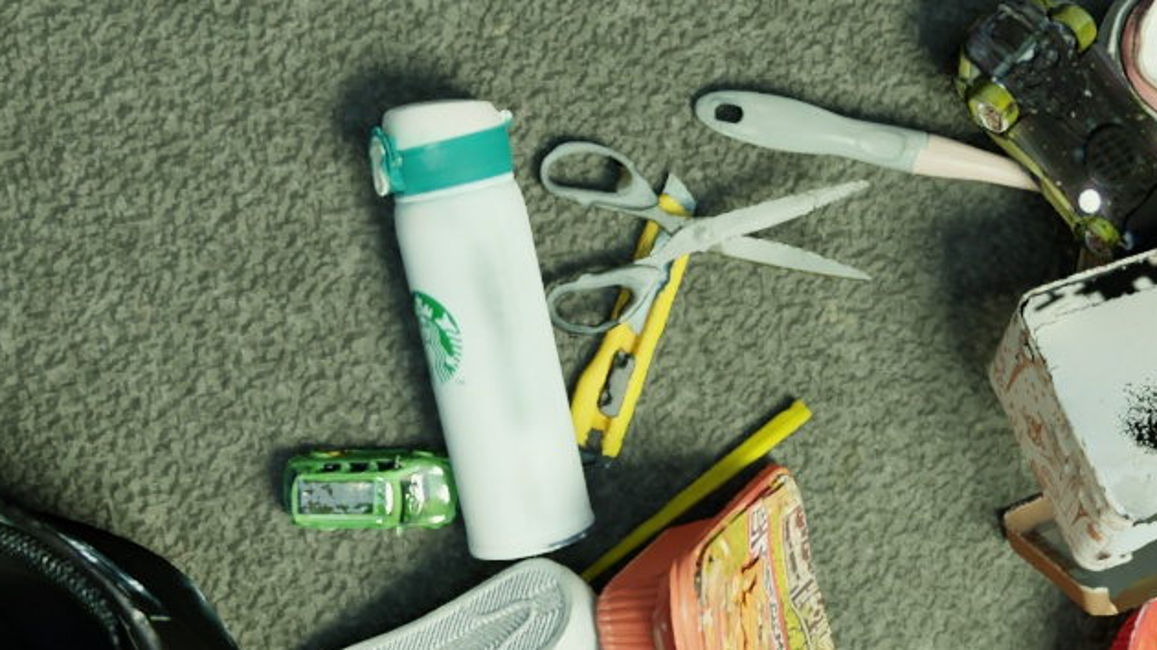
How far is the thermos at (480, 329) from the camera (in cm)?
83.6
